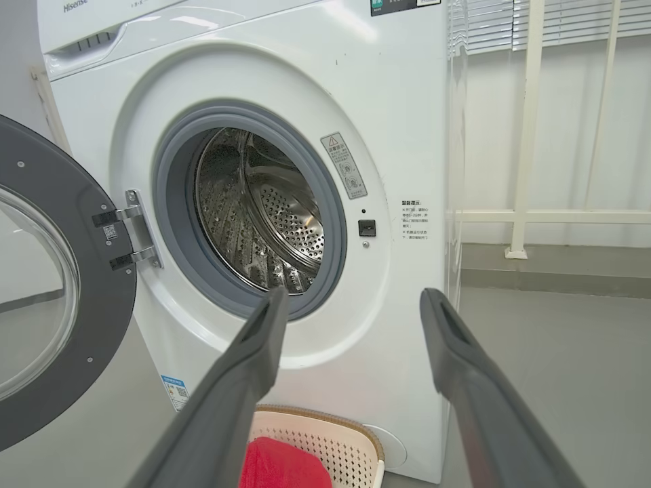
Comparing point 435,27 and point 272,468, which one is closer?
point 435,27

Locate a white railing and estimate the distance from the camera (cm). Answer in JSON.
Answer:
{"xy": [588, 216], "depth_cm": 117.0}

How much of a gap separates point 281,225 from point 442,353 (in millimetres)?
905

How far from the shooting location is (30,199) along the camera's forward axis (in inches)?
19.11

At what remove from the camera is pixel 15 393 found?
0.473 m

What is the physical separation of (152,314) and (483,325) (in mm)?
929

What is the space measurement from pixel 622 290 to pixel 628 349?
1.061 feet

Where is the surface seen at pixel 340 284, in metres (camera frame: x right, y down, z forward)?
(0.021, 0.062, 0.501)

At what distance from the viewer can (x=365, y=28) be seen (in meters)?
0.360

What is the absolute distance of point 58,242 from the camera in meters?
0.512

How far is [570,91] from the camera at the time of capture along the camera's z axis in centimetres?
114.8

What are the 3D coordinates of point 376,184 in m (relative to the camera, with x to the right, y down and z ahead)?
(0.064, -0.074, 0.423)

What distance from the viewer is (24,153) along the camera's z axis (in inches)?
18.90

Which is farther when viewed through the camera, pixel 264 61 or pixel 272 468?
pixel 272 468

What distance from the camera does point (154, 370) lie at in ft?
3.388

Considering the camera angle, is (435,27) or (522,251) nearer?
(435,27)

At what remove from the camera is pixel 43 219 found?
0.497 metres

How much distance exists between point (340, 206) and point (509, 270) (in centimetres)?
100.5
